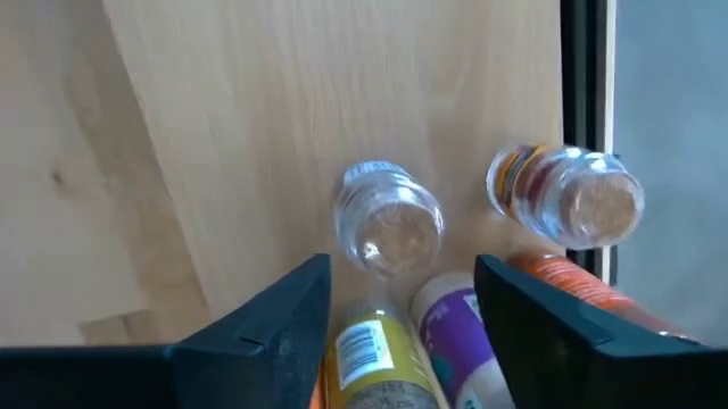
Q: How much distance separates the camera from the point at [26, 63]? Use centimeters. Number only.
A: 18.3
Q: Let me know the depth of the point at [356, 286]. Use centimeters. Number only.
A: 19.4
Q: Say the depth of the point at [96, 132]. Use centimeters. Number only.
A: 19.6
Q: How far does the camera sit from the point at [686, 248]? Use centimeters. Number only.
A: 118.8
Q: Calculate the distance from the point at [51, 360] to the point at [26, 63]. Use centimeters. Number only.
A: 22.4
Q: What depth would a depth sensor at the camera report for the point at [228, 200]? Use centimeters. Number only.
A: 17.2
